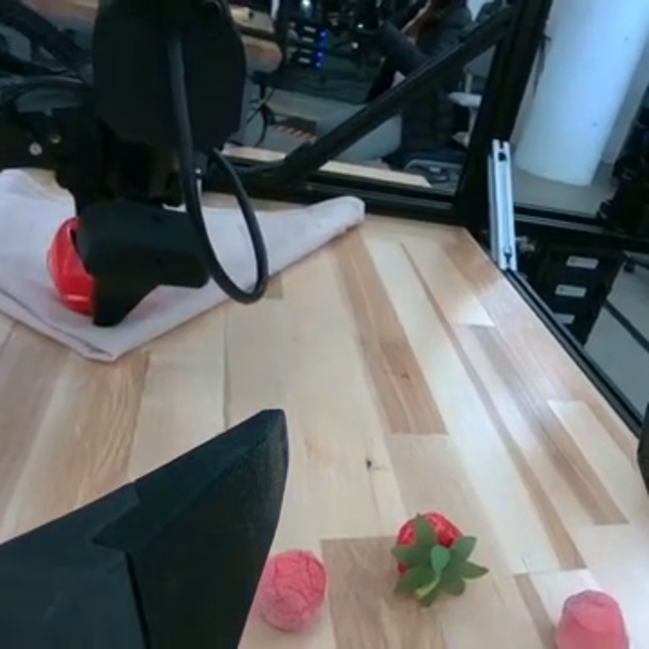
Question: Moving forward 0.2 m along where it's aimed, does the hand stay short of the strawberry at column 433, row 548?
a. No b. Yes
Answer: a

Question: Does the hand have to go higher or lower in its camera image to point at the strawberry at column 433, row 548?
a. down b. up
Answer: a

